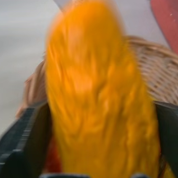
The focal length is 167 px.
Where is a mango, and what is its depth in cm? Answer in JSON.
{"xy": [98, 94], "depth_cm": 7.4}
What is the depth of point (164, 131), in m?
0.082
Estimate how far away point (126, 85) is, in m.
0.077
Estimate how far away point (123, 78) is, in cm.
7.7
